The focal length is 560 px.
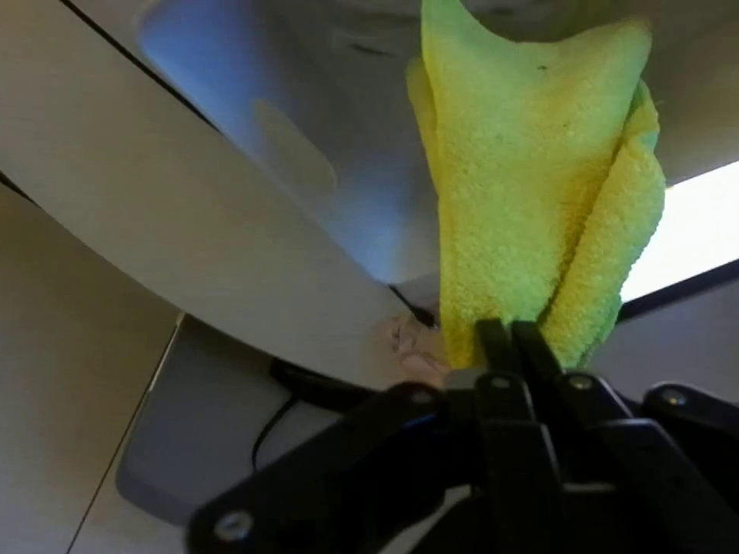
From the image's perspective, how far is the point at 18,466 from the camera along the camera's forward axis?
1500 millimetres

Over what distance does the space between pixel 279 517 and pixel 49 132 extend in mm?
728

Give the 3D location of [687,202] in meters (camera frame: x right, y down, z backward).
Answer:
(0.293, -0.068, -0.502)

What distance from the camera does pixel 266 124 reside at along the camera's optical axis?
1.482 feet

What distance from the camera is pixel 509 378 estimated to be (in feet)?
0.420

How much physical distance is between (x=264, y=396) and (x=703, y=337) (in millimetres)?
782

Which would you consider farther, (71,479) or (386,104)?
(71,479)

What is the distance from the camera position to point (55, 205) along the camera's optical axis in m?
0.786

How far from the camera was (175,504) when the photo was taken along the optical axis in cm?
103.8

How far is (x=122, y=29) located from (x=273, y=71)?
20.9cm

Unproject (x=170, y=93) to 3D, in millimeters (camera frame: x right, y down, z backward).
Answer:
(-210, -195, -617)

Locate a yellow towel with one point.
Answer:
(537,192)

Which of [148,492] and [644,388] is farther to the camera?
[148,492]

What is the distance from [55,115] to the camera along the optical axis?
666 millimetres

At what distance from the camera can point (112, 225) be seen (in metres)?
0.798

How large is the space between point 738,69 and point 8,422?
172.7cm

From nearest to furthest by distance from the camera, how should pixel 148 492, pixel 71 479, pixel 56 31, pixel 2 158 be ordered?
pixel 56 31 < pixel 2 158 < pixel 148 492 < pixel 71 479

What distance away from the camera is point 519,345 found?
6.02 inches
